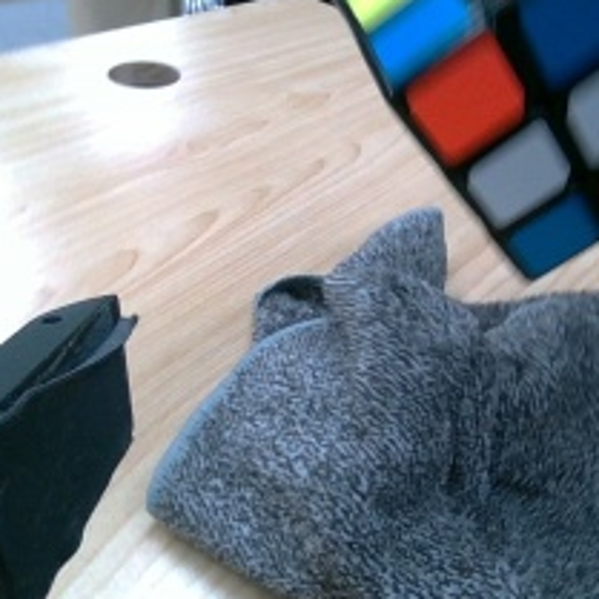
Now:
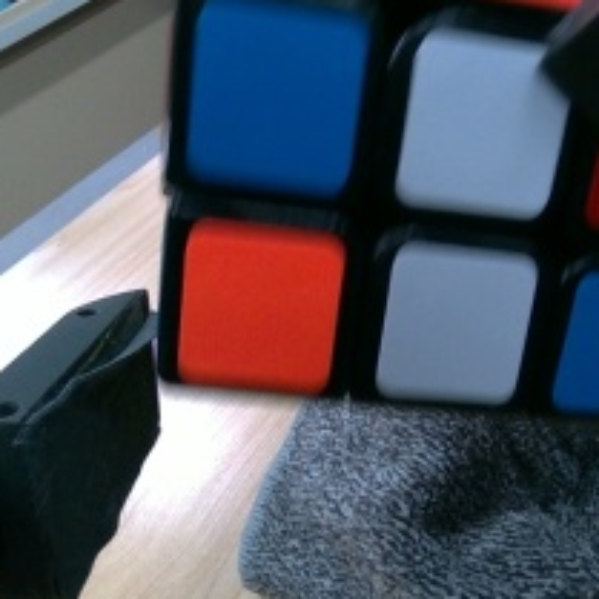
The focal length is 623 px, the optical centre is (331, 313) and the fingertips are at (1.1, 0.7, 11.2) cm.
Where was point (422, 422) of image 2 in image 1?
[401, 412]
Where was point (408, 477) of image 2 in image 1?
[375, 457]
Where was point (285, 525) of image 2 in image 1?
[210, 463]
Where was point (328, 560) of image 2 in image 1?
[252, 508]
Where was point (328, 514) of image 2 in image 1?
[274, 467]
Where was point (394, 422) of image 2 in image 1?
[371, 403]
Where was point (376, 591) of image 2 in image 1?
[305, 551]
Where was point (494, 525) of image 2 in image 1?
[423, 521]
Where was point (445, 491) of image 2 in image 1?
[401, 479]
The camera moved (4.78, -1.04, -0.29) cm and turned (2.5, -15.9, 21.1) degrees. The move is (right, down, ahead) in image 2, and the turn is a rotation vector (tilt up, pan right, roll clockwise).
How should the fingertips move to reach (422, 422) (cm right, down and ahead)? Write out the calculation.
In image 1: (401, 412)
Lens distortion: small
With the camera's turn undone = (401, 412) rotated by (-2.5, 15.9, -21.1) degrees = (624, 381)
Disparity in x = 624 − 422 = 202 px
Pixels from centre = 624 − 331 = 293 px
Depth = (focal length × move right − pixels from centre × move ahead) / disparity = (623 × 4.78 − 293 × (-0.29)) / 202 = (2977.94 − (-84.97)) / 202 = 3062.91 / 202 = 15.2 cm
Right of the camera = (x − centre x) × depth / focal length = (422 − 331) × 15.2 / 623 = 2.2 cm
Down from the camera = (y − centre y) × depth / focal length = (422 − 313) × 15.2 / 623 = 2.7 cm
Offset = (right, down, depth) − fingertips = (2.2, 2.7, 15.2) − (1.1, 0.7, 11.2) = (1.1, 2.0, 4.0) cm
Between the fingers? no
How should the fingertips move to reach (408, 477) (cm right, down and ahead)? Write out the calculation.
In image 1: (375, 457)
Lens distortion: small
With the camera's turn undone = (375, 457) rotated by (-2.5, 15.9, -21.1) degrees = (615, 436)
Disparity in x = 615 − 408 = 207 px
Pixels from centre = 615 − 331 = 284 px
Depth = (focal length × move right − pixels from centre × move ahead) / disparity = (623 × 4.78 − 284 × (-0.29)) / 207 = (2977.94 − (-82.36)) / 207 = 3060.3 / 207 = 14.8 cm
Right of the camera = (x − centre x) × depth / focal length = (408 − 331) × 14.8 / 623 = 1.8 cm
Down from the camera = (y − centre y) × depth / focal length = (477 − 313) × 14.8 / 623 = 3.9 cm
Offset = (right, down, depth) − fingertips = (1.8, 3.9, 14.8) − (1.1, 0.7, 11.2) = (0.7, 3.2, 3.6) cm
Between the fingers? no
